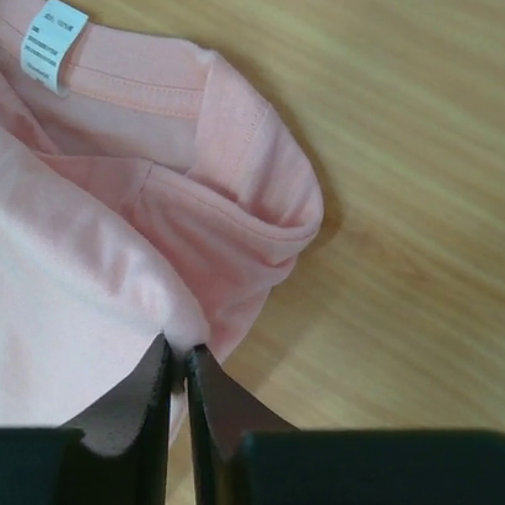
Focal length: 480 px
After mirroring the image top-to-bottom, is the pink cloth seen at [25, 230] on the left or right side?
left

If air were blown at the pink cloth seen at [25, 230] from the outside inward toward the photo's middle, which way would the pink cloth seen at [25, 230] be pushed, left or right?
right

